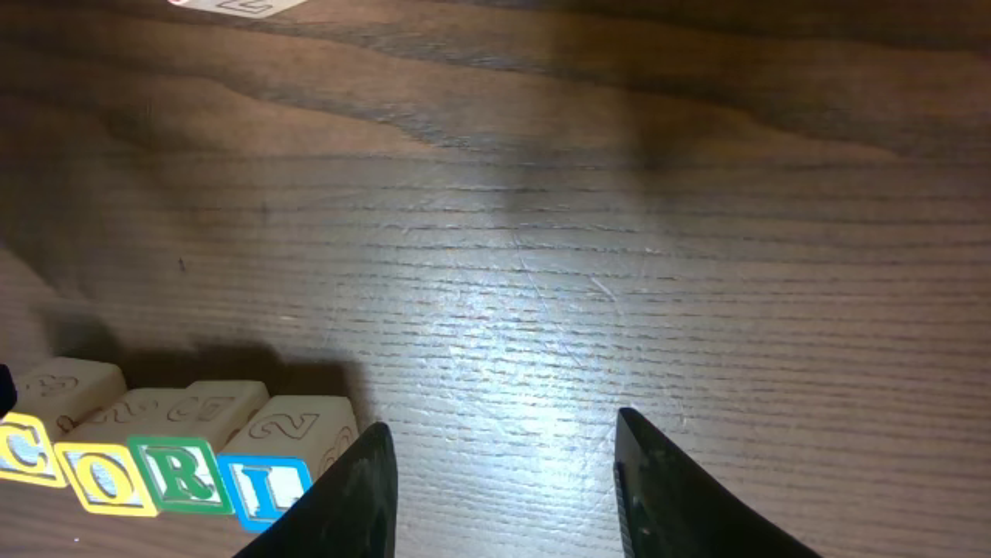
Input: Tell me the horizontal and vertical moves to align the end effector with the yellow block near <28, 465>. [cm] Number only. Count left and up as positive.
Output: +15.3, -5.5
Input: Estimate how much forward motion is left before the fingertips draw level with the yellow block near <28, 465>. [cm] Number only.
Output: 5.1
